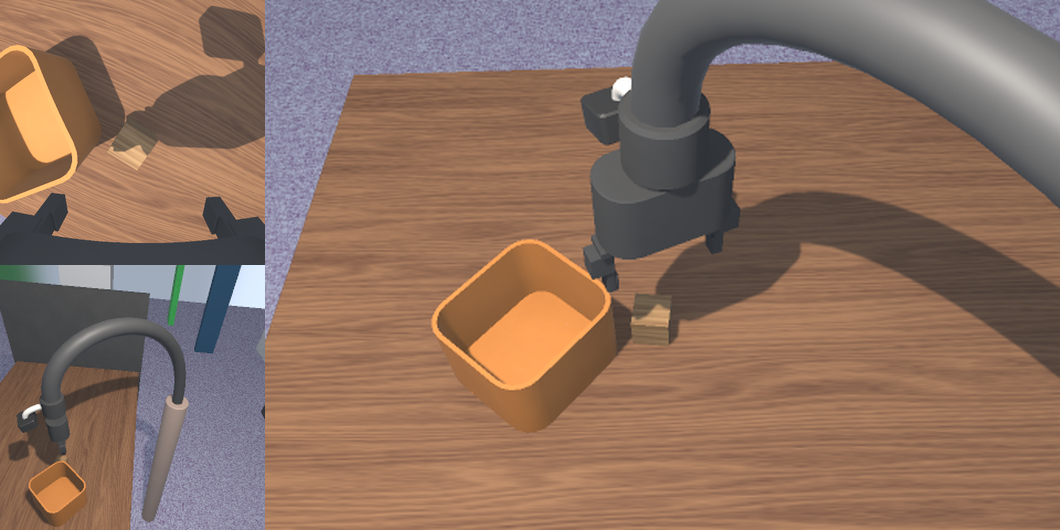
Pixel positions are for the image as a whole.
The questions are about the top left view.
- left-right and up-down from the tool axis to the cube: left 3mm; up 16mm
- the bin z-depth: 188mm
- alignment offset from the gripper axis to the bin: left 124mm; up 30mm
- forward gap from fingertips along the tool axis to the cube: 69mm
